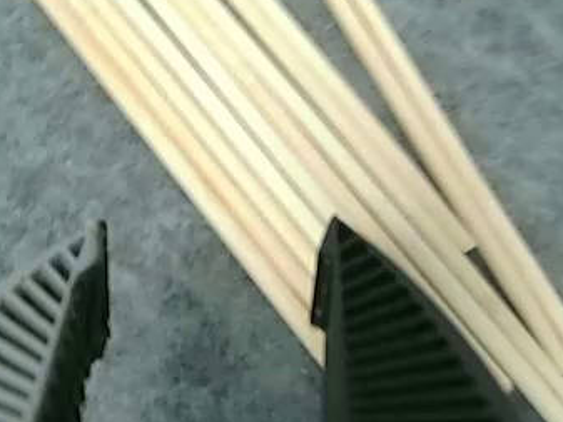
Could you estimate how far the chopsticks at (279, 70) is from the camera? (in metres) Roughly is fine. Maybe 0.19m.
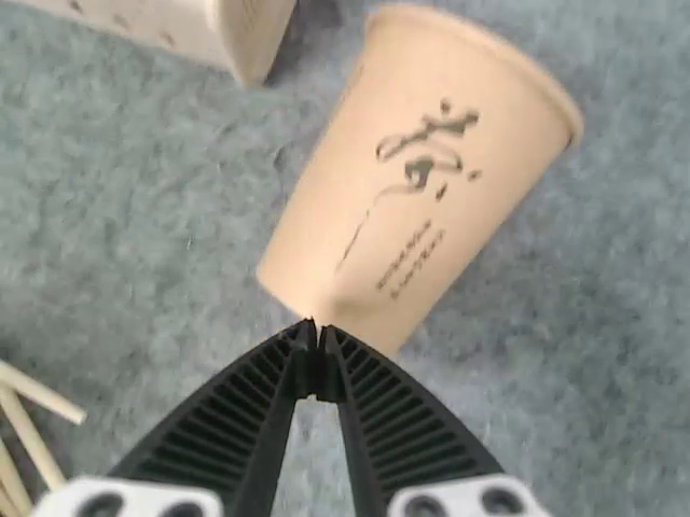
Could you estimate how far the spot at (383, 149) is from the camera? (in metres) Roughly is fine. Maybe 0.13m.
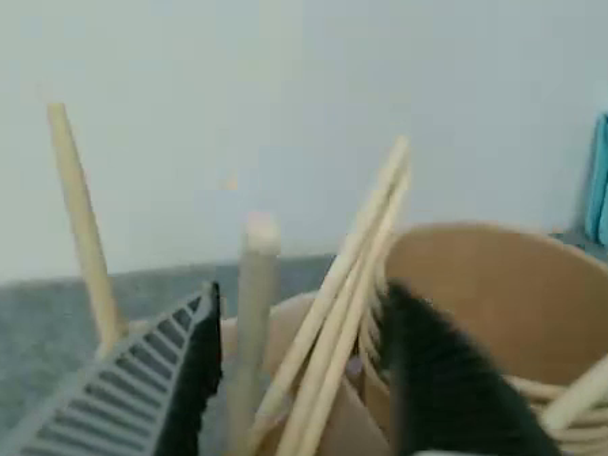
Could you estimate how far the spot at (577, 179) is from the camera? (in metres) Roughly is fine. Maybe 0.55m.
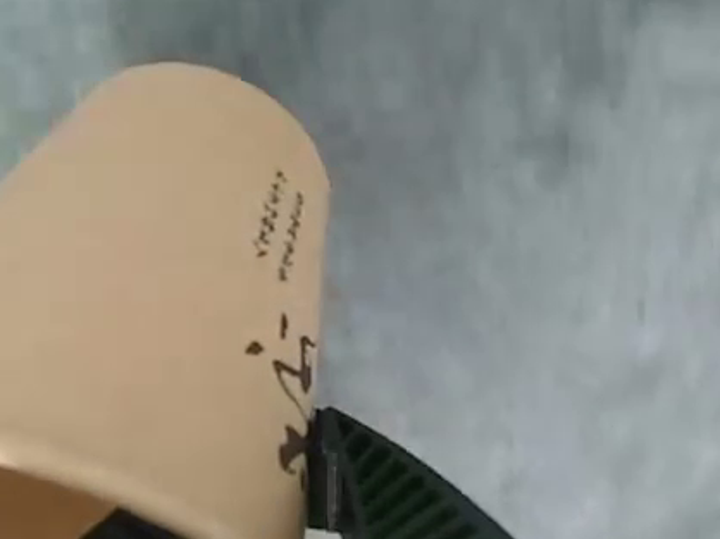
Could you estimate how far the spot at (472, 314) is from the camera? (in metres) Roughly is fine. Maybe 0.20m.
